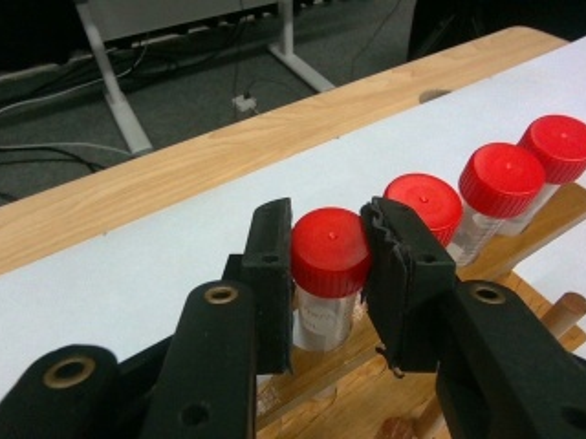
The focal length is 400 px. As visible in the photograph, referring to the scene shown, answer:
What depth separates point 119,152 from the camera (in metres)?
1.359

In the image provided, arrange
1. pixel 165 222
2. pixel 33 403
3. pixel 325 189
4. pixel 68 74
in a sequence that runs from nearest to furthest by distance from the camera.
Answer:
pixel 33 403
pixel 165 222
pixel 325 189
pixel 68 74

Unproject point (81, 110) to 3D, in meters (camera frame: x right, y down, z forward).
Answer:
(-0.827, -0.427, 1.549)

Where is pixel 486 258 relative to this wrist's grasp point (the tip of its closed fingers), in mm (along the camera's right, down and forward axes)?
(62, 7, 34)

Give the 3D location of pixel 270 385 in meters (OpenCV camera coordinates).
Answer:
(-0.007, 0.049, 0.117)

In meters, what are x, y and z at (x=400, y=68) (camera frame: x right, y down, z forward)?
(0.127, -0.180, 0.472)

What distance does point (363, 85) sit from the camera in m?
0.446

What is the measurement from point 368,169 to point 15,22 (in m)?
1.902

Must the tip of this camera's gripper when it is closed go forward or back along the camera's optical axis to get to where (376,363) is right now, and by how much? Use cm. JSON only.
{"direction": "forward", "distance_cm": 7.9}

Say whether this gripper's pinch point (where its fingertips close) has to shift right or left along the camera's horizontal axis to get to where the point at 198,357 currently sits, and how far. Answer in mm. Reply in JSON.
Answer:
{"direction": "left", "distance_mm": 23}

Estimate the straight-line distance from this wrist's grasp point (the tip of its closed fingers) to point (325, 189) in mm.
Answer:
190

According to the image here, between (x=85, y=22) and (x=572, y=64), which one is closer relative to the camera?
(x=572, y=64)

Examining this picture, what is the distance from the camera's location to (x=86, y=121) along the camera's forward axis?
58.82 inches

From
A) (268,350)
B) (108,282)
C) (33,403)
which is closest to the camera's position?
(33,403)

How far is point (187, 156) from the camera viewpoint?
36.1cm

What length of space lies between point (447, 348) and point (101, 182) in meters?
0.334

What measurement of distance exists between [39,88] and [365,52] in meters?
1.427

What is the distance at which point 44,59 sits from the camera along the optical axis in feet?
5.666

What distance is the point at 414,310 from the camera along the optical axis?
7.3 centimetres

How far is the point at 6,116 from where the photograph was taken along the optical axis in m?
1.532

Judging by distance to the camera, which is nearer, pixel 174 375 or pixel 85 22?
pixel 174 375

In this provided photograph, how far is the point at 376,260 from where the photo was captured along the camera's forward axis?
84mm

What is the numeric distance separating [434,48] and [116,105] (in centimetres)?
118.7

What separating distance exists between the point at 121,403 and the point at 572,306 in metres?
0.158

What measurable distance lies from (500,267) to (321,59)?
1798mm

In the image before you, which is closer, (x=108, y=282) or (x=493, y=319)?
(x=493, y=319)

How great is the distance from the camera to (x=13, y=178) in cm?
128.6
